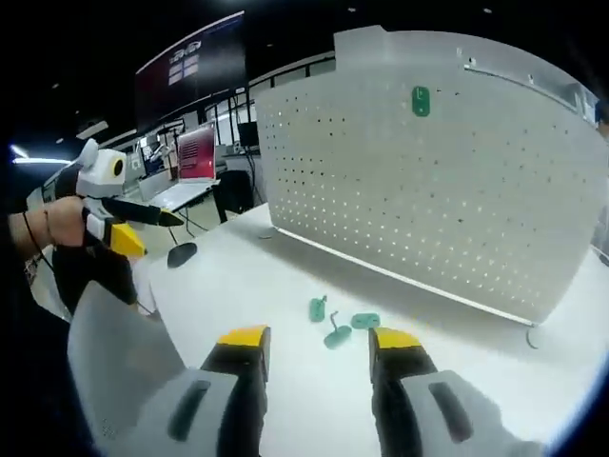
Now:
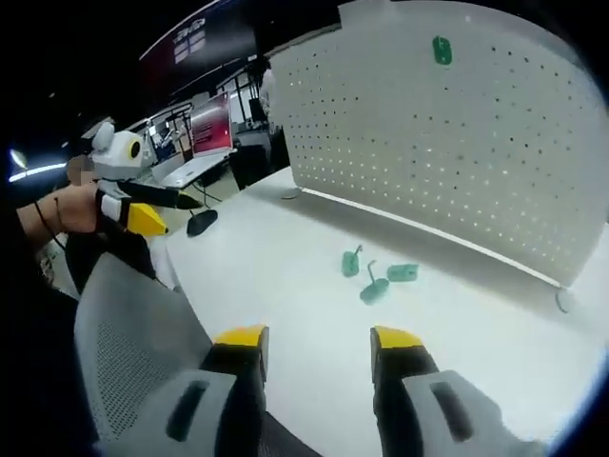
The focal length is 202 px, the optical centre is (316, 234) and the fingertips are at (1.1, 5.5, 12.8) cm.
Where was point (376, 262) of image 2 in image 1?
[338, 313]
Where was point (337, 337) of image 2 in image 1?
[301, 377]
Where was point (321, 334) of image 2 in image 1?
[287, 374]
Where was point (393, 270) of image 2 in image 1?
[357, 318]
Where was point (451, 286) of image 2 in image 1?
[413, 332]
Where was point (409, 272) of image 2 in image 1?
[373, 320]
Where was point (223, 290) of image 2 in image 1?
[199, 325]
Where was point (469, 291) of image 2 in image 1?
[433, 337]
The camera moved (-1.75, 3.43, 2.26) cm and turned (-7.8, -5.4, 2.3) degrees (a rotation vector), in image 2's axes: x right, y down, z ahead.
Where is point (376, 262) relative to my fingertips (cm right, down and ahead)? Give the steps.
Match in image 1: (338, 313)
Lens distortion: too large to triangulate
Depth: about 30.5 cm
Right of the camera: about 9.3 cm
Down from the camera: about 4.5 cm
From the fingertips = (right, down, depth) - fingertips = (9.3, 4.5, 30.5) - (1.1, 5.5, 12.8) = (8.2, -1.0, 17.7) cm
Between the fingers? no
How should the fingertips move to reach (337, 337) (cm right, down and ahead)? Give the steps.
Match in image 1: (301, 377)
Lens distortion: too large to triangulate
Depth: about 22.0 cm
Right of the camera: about 2.5 cm
Down from the camera: about 12.5 cm
From the fingertips = (right, down, depth) - fingertips = (2.5, 12.5, 22.0) - (1.1, 5.5, 12.8) = (1.4, 7.0, 9.2) cm
Between the fingers? no
